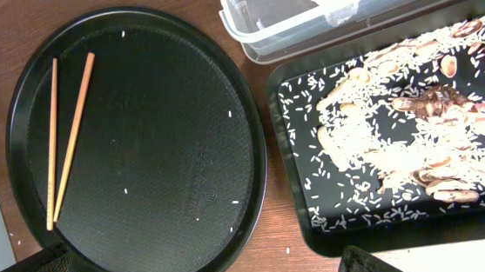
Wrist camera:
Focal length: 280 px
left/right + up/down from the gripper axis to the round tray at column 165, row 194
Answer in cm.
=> left: 5.0, down: 11.7
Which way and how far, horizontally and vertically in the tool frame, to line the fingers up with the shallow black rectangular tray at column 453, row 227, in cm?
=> right: 22.1, down: 9.0
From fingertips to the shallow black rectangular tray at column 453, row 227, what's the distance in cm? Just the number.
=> 27.1
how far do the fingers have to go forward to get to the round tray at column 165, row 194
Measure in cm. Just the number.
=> 22.6
